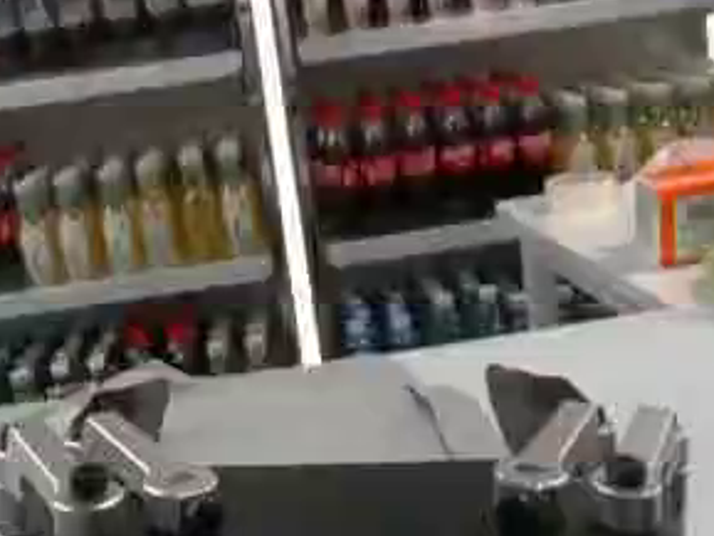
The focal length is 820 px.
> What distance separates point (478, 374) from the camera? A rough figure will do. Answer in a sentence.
Point (478, 374) sits about 2 ft away.
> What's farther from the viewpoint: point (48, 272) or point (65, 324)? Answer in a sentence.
Point (65, 324) is deeper.
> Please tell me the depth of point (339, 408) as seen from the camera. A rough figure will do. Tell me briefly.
2 ft or so.
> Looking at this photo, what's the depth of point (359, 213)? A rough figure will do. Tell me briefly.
Approximately 5 ft.
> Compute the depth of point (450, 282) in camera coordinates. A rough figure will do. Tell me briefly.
Somewhere near 5 ft.
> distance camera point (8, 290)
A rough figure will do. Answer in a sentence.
Its depth is about 5 ft.
